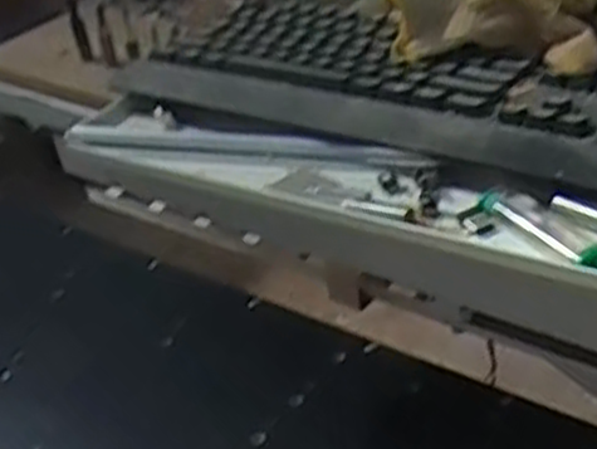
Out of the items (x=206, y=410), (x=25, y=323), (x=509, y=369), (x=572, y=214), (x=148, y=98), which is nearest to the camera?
(x=572, y=214)

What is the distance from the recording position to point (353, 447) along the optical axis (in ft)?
2.243

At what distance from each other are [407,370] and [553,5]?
0.298 metres

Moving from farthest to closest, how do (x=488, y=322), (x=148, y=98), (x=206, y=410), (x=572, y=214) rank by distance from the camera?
(x=488, y=322)
(x=206, y=410)
(x=148, y=98)
(x=572, y=214)

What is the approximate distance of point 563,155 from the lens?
510 millimetres

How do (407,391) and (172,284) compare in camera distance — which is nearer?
(407,391)

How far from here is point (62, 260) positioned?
904 mm

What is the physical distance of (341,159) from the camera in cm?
58.4

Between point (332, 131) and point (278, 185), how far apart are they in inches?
1.86

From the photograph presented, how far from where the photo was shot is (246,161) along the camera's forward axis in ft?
1.955

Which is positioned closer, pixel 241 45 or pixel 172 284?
pixel 241 45

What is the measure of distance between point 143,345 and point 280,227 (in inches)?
27.84

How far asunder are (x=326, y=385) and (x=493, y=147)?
0.274m

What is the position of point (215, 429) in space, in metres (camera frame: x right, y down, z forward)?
(-0.061, 0.151, 0.714)

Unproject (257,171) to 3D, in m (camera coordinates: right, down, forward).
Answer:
(-0.025, -0.032, 0.589)

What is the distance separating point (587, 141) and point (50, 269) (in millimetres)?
546

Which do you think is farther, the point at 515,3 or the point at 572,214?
the point at 515,3

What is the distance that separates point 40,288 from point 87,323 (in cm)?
6.5

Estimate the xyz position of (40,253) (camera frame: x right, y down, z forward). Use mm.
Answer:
(-236, 27, 913)

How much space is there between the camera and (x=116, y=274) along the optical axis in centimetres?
88.9

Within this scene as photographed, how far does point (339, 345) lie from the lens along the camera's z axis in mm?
766

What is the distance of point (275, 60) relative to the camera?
64.4cm

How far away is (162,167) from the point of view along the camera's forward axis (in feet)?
2.059
